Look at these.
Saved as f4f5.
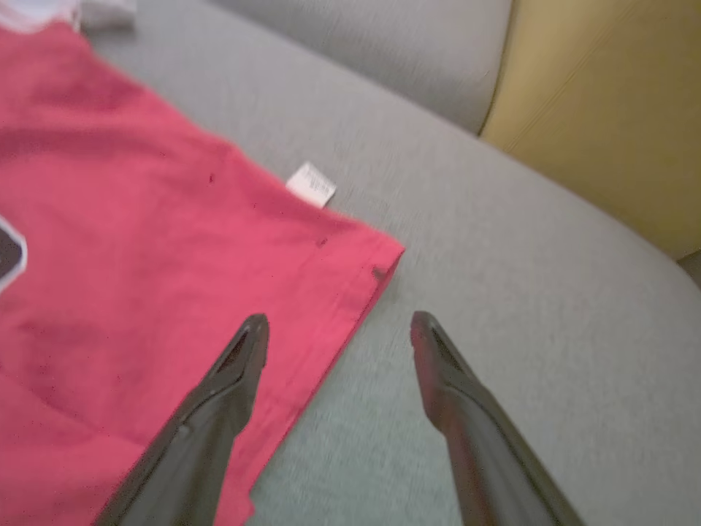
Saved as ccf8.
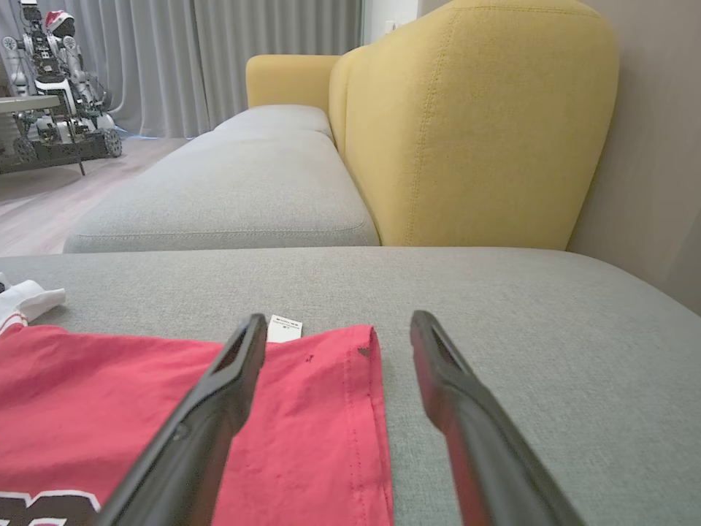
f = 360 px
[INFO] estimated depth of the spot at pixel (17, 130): 2.614 m
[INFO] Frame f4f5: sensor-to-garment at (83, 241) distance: 0.166 m
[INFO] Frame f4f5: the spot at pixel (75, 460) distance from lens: 0.123 m
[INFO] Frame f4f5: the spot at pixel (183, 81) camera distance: 0.246 m
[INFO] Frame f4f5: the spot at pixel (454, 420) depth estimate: 0.074 m
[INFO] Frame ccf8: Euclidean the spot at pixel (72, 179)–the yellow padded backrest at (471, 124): 2.453 m
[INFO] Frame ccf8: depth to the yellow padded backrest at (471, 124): 0.518 m
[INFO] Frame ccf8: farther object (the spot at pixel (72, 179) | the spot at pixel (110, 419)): the spot at pixel (72, 179)
